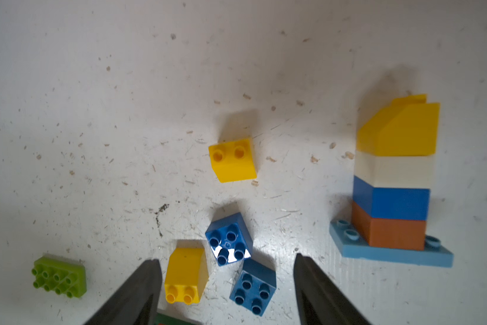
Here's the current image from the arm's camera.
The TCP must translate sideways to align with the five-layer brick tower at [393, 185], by 10.8 cm to the right.
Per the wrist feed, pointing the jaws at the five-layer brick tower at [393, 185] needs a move up.
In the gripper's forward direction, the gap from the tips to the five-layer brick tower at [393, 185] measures 4.5 cm.
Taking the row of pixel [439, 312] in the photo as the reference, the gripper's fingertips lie above it.
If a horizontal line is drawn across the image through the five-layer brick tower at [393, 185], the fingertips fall below it.
